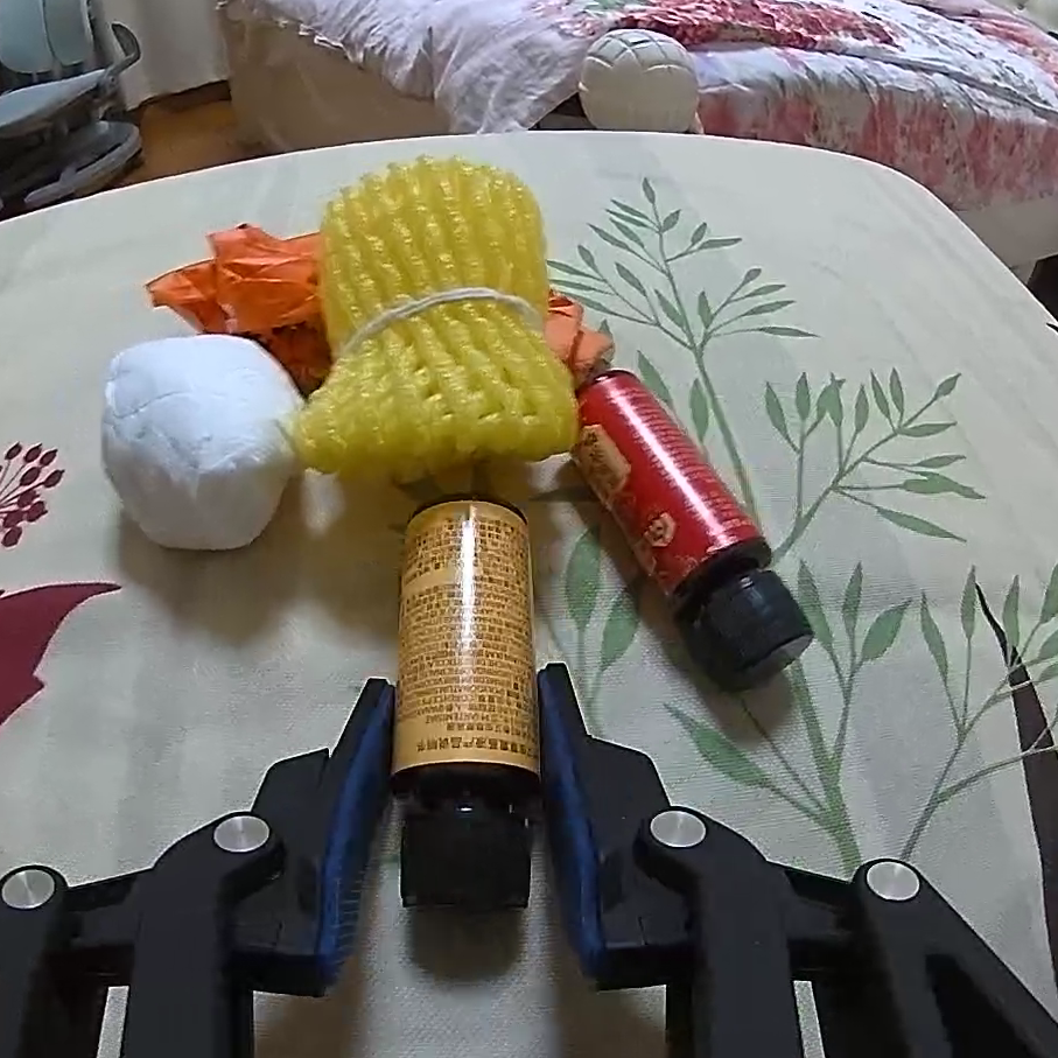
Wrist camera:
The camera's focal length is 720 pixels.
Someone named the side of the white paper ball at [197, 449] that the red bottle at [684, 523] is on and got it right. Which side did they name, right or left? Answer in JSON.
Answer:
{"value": "right"}
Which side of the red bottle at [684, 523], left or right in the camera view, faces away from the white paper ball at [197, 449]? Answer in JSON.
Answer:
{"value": "right"}
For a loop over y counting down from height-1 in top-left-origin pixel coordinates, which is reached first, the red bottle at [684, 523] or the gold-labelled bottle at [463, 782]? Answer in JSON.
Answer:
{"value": "the gold-labelled bottle"}
